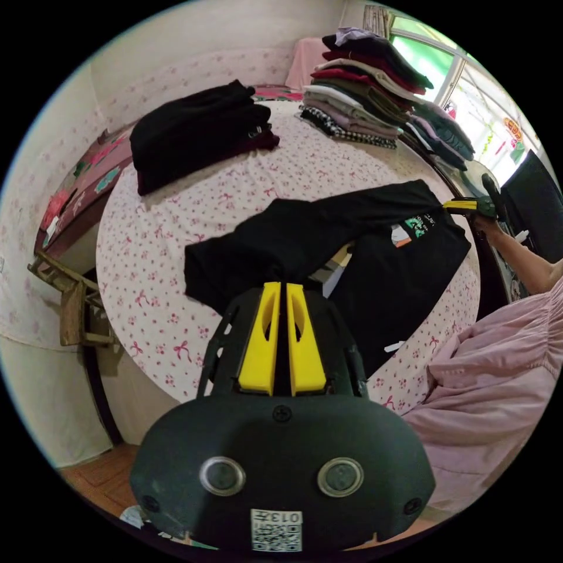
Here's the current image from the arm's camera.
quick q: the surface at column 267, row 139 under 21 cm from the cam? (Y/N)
N
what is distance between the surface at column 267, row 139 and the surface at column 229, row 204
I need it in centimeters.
It's about 25.5 cm.
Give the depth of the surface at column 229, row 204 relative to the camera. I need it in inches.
I'd estimate 12.0 in.
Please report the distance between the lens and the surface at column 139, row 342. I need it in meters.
Roughly 0.211 m from the viewpoint.
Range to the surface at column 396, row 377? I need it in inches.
Close to 8.9 in.
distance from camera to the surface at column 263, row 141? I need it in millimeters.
About 353 mm.
